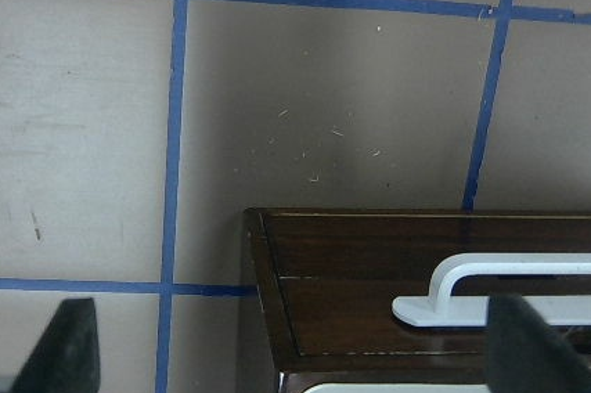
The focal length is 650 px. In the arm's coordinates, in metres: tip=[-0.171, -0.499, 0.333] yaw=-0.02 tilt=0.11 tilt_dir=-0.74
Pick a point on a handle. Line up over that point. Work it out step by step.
Handle: pixel (566, 264)
Where the gripper would land: (232, 75)
Gap right in the image ≈ 0.184 m
Gap up in the image ≈ -0.091 m
Image right, in the arm's axes = (cos(yaw), sin(yaw)) = (cos(-0.02), sin(-0.02)) = (1.000, -0.020)
Image up, in the arm's axes = (-sin(yaw), cos(yaw)) = (0.020, 1.000)
Move = gap right · image right + gap up · image up = 0.184 · (1.000, -0.020) + (-0.091) · (0.020, 1.000) = (0.182, -0.095) m
Goal = tip + move = (-0.171, -0.499) + (0.182, -0.095) = (0.011, -0.594) m
Length of the move = √(0.182² + (-0.095)²) = 0.205 m
Lined up already (within 0.02 m)? 0.205 ≥ 0.02, so no
